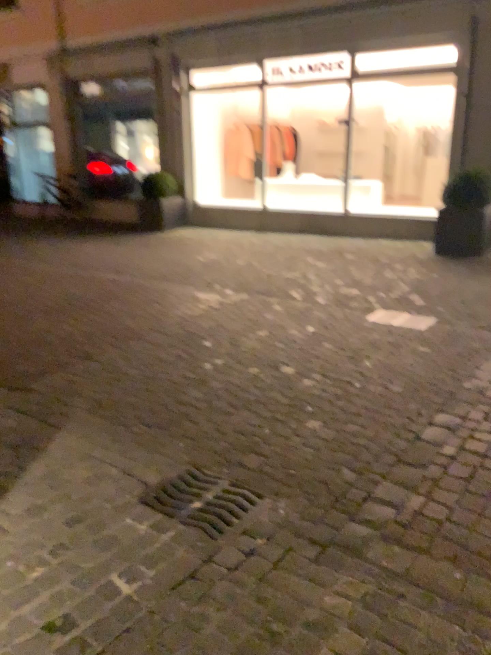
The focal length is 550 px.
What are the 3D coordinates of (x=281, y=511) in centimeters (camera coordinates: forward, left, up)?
(225, -15, -78)

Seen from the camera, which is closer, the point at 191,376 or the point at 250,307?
the point at 191,376

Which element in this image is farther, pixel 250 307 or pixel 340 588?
pixel 250 307

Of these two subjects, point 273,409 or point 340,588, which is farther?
point 273,409

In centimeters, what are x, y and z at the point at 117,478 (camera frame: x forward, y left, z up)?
(249, 58, -72)

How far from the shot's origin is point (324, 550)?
6.63ft

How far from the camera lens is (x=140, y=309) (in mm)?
4910

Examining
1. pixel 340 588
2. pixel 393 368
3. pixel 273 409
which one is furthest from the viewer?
pixel 393 368

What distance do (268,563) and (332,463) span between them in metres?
0.71

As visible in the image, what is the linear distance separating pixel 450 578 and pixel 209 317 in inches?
121

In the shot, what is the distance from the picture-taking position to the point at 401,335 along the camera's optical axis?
412 cm

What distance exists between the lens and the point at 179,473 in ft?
8.36

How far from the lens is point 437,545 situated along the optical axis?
203 centimetres

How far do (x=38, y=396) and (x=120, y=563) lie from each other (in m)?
1.64

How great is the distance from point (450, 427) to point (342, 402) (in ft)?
1.94

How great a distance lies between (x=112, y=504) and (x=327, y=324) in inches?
99.0

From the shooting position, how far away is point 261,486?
243cm

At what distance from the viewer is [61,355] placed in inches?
155

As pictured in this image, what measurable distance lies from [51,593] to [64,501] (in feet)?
1.72

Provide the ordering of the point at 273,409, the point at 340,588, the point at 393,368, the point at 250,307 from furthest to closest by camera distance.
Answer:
the point at 250,307 → the point at 393,368 → the point at 273,409 → the point at 340,588

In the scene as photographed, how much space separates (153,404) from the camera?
3.19 metres

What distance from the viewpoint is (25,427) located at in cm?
298

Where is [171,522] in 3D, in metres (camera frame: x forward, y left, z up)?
(2.20, 0.29, -0.81)
